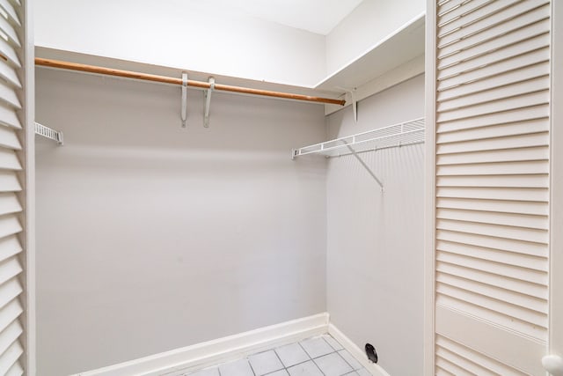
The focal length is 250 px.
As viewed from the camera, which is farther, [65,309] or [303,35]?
[303,35]

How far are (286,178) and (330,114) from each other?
0.65m

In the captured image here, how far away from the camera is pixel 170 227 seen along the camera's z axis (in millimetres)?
1715

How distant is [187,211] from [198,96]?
0.81 m

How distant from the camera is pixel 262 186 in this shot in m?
1.95

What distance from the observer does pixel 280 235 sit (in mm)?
2018

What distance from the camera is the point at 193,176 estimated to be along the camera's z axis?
69.4 inches

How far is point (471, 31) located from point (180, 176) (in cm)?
164

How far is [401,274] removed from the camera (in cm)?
145

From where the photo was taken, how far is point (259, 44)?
1874 millimetres

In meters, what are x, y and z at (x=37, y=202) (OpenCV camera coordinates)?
(-1.40, 0.08, 1.45)

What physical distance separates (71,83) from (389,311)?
2337 mm

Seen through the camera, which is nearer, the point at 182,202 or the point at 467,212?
the point at 467,212

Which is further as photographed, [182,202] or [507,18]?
[182,202]

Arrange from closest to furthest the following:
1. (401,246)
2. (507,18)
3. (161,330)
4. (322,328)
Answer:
(507,18), (401,246), (161,330), (322,328)

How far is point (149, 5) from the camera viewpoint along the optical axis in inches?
63.1

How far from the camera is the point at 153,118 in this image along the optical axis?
5.46 feet

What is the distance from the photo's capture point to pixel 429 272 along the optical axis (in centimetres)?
77

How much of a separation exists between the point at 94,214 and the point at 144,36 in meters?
1.16

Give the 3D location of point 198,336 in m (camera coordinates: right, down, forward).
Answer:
(-0.59, 1.06, 1.79)

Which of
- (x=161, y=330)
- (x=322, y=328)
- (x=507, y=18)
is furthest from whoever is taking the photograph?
(x=322, y=328)

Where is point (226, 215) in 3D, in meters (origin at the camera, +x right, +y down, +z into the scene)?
(-0.41, 0.20, 1.86)

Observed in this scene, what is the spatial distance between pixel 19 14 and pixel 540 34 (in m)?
1.18
